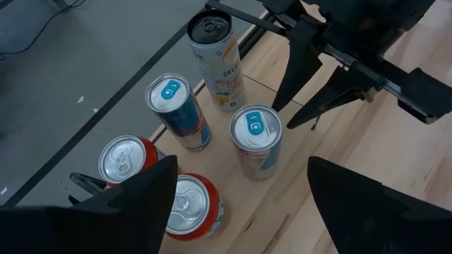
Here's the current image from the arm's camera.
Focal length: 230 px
With y measured upward from the image's bottom edge, which of the blue-topped can seen at (x=171, y=101) or the tall silver can seen at (x=212, y=39) comes first when sorting by y descending?
the tall silver can
From the camera's perspective, if the gripper moves sideways to knock the blue-topped can seen at (x=171, y=101) aside, is the gripper side closest to the blue-topped can seen at (x=171, y=101) its left or right?
left
A graduated filter darkens the photo progressively toward its bottom edge. Which of the red aluminium drink can seen at (x=196, y=219) or the tall silver can seen at (x=212, y=39) gets darkened more?
the red aluminium drink can
